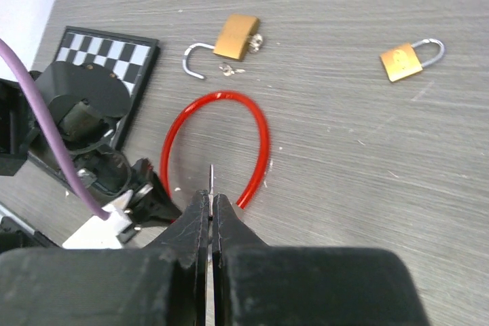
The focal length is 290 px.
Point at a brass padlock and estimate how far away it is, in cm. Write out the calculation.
Position in the image: (401, 62)
Edge pixels: (408, 43), (420, 71)
Size in pixels = √((420 − 408)² + (71 − 43)²) = 30 px
Physical size ≈ 3.4 cm
Depth = focal length × physical size ÷ size in pixels = 290 × 3.4 ÷ 30 = 32.9 cm
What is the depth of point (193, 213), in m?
0.109
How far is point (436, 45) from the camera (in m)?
0.317
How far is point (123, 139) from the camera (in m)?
0.527
